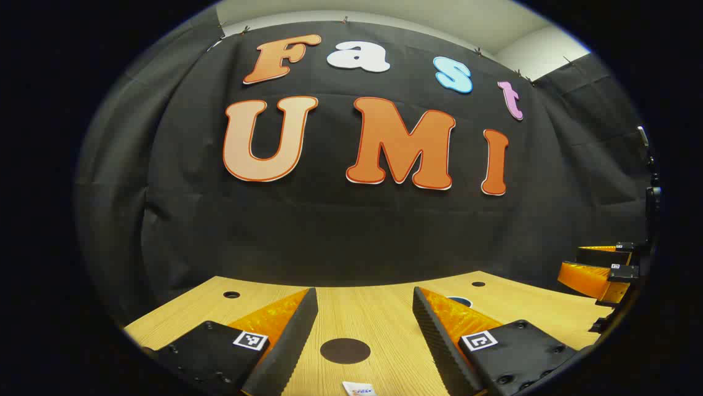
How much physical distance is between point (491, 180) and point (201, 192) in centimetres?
116.2

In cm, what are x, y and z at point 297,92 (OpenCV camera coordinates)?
(-20.5, -44.4, 61.6)

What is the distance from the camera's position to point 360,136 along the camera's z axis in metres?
0.620

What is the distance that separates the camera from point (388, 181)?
2.149ft

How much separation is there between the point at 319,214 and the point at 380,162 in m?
0.275

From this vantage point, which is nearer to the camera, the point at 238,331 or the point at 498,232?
the point at 238,331

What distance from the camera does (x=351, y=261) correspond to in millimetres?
642

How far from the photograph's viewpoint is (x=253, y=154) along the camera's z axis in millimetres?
602

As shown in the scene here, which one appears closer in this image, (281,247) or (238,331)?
(238,331)

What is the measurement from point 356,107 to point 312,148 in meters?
0.224

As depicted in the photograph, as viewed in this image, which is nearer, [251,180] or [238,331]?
[238,331]

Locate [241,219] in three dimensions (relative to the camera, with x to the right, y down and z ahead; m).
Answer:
(-0.387, 0.082, 0.612)

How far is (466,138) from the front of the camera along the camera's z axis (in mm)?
660

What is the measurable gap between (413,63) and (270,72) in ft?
1.975

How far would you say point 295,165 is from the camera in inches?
23.95

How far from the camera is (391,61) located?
2.085 feet

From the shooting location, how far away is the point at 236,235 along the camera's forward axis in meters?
0.611

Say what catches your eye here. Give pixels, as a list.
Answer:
- wooden desk (371, 318)
- coaster (345, 351)
